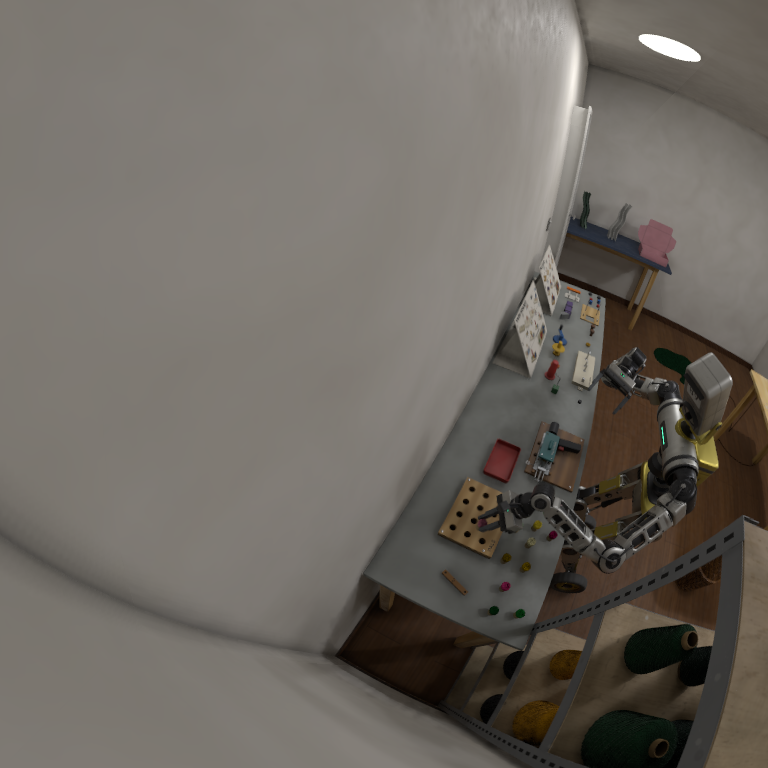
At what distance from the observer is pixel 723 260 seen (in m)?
2.520

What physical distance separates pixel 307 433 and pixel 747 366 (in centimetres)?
534.6

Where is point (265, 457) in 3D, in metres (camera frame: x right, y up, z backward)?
(-0.114, -0.071, -0.329)

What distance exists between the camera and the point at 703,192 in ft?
7.443

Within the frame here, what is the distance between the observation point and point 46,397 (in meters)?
0.124

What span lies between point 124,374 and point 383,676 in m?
1.810

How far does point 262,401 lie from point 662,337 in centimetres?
440.8

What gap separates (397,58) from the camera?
0.784 ft

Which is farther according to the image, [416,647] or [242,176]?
[416,647]

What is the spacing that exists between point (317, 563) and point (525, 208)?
4.097 feet

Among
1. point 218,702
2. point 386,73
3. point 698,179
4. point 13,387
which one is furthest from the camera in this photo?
point 698,179

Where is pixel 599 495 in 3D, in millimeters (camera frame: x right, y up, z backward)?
(980, -507, -1379)

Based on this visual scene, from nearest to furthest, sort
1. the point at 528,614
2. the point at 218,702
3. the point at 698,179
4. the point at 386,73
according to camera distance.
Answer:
the point at 218,702, the point at 386,73, the point at 528,614, the point at 698,179

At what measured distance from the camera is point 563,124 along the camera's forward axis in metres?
1.436

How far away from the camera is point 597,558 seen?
0.778m

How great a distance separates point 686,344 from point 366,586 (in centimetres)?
428.5

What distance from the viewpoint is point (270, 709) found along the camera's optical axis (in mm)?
209

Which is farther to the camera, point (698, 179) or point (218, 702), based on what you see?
point (698, 179)

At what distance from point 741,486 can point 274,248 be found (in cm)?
362.0

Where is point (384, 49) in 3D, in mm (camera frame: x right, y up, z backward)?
(0, 295, -219)

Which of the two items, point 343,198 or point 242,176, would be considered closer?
point 242,176

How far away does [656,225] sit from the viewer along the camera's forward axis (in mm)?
2626

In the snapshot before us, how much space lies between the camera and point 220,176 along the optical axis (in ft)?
0.558
